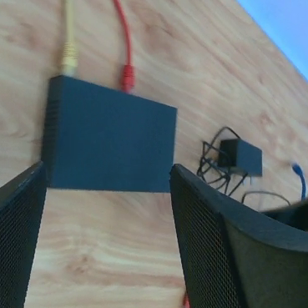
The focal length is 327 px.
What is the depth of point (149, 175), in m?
0.348
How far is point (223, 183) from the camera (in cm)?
47.9
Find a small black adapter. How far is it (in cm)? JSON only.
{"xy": [239, 156], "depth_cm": 45.5}
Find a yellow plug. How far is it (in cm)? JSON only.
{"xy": [69, 61], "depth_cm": 29.9}
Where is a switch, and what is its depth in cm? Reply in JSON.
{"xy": [109, 145], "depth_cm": 31.2}
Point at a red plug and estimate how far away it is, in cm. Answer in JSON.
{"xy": [129, 78], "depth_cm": 34.6}
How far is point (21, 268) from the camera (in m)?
0.113
